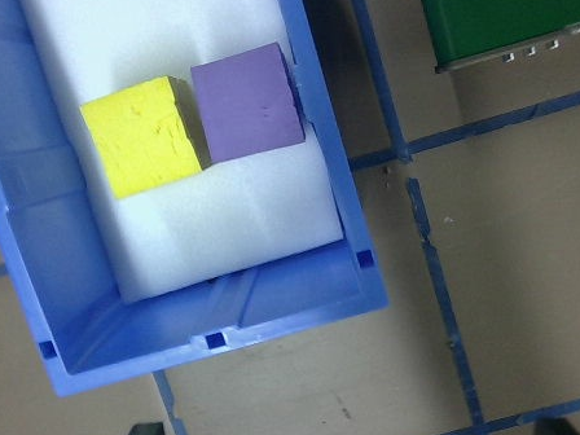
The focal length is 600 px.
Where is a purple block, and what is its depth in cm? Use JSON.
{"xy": [245, 92], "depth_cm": 35.8}
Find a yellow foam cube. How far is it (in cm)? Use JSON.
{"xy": [141, 127], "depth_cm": 36.5}
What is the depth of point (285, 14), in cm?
30.8
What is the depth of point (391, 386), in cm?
48.7
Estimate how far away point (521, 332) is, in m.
0.47
